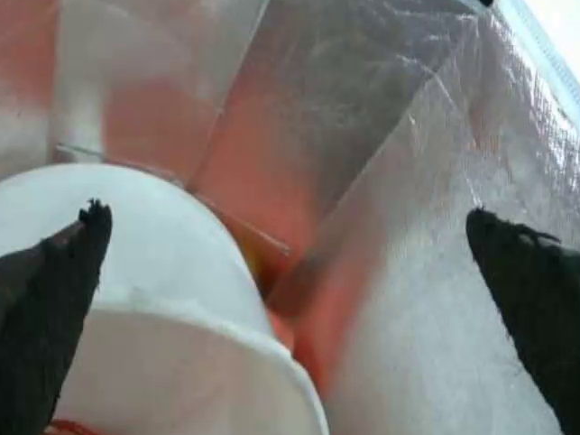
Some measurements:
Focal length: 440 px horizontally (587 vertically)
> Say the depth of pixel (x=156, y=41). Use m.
Around 0.223 meters.
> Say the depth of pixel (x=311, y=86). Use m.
Around 0.244 meters.
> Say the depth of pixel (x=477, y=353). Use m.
Around 0.220 meters.
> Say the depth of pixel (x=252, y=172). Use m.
Around 0.293 meters.
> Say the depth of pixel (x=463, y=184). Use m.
Around 0.232 meters.
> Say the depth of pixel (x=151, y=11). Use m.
Around 0.210 meters.
